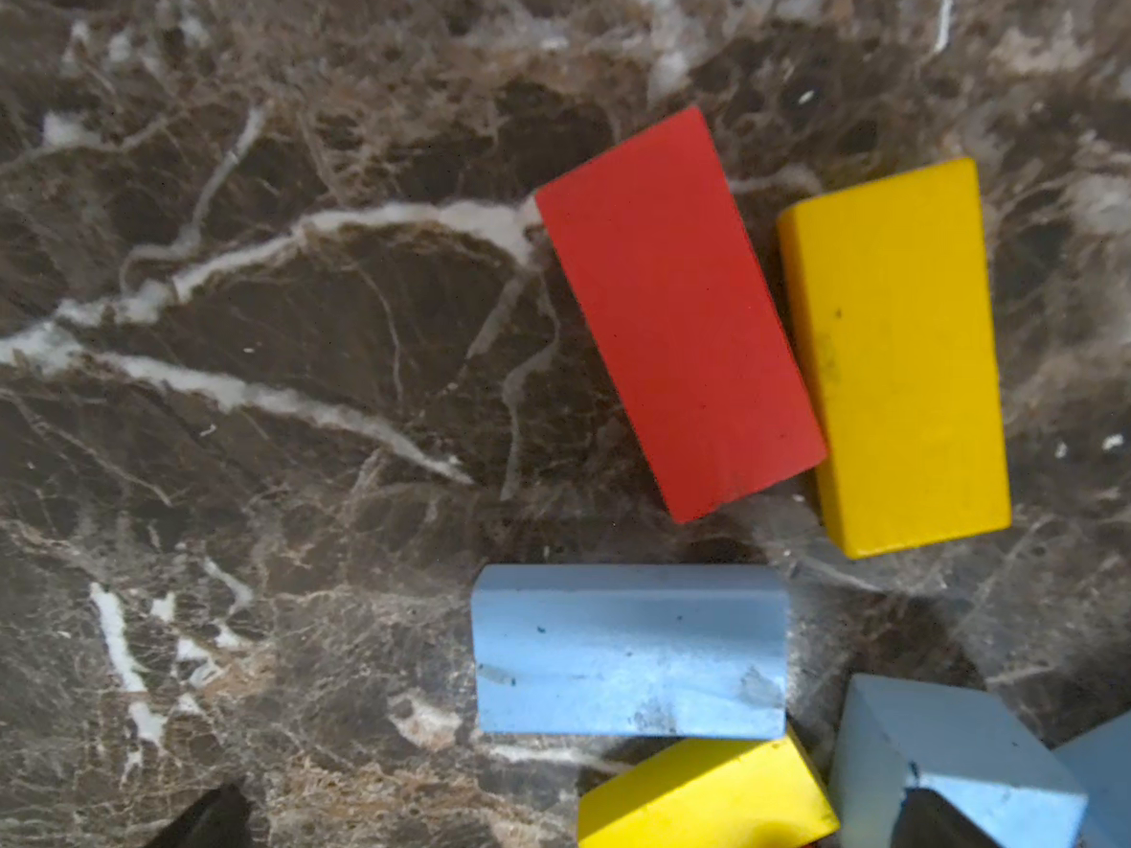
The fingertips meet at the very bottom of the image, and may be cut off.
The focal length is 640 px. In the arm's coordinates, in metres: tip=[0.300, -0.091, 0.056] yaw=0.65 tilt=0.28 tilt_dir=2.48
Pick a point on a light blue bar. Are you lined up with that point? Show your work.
Light blue bar: at (605, 648)
Where the gripper would land: (583, 704)
Offset right in the image ≈ 0.004 m
Offset up in the image ≈ 0.011 m
Image right, in the arm's axes = (cos(yaw), sin(yaw)) = (cos(0.65), sin(0.65)) = (0.796, 0.605)
Image up, in the arm's axes = (-sin(yaw), cos(yaw)) = (-0.605, 0.796)
Move = offset right * image right + offset up * image up = 0.004 * (0.796, 0.605) + 0.011 * (-0.605, 0.796) = (-0.003, 0.011) m
New position = tip + move = (0.300, -0.091) + (-0.003, 0.011) = (0.297, -0.080) m
Distance to move = sqrt((-0.003)^2 + 0.011^2) = 0.011 m
Lined up (within 0.02 m)? 0.011 < 0.02, so yes
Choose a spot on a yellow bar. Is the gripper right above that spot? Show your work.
Yellow bar: at (879, 244)
Where the gripper would land: (583, 704)
Offset right in the image ≈ 0.049 m
Offset up in the image ≈ 0.079 m
Image right, in the arm's axes = (cos(yaw), sin(yaw)) = (cos(0.65), sin(0.65)) = (0.796, 0.605)
Image up, in the arm's axes = (-sin(yaw), cos(yaw)) = (-0.605, 0.796)
Move = offset right * image right + offset up * image up = 0.049 * (0.796, 0.605) + 0.079 * (-0.605, 0.796) = (-0.009, 0.093) m
New position = tip + move = (0.300, -0.091) + (-0.009, 0.093) = (0.291, 0.002) m
Distance to move = sqrt((-0.009)^2 + 0.093^2) = 0.093 m
Lined up (within 0.02 m)? 0.093 >= 0.02, so no
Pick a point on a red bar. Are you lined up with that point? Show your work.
Red bar: at (644, 220)
Where the gripper would land: (583, 704)
Offset right in the image ≈ 0.010 m
Offset up in the image ≈ 0.083 m
Image right, in the arm's axes = (cos(yaw), sin(yaw)) = (cos(0.65), sin(0.65)) = (0.796, 0.605)
Image up, in the arm's axes = (-sin(yaw), cos(yaw)) = (-0.605, 0.796)
Move = offset right * image right + offset up * image up = 0.010 * (0.796, 0.605) + 0.083 * (-0.605, 0.796) = (-0.042, 0.072) m
New position = tip + move = (0.300, -0.091) + (-0.042, 0.072) = (0.258, -0.019) m
Distance to move = sqrt((-0.042)^2 + 0.072^2) = 0.083 m
Lined up (within 0.02 m)? 0.083 >= 0.02, so no
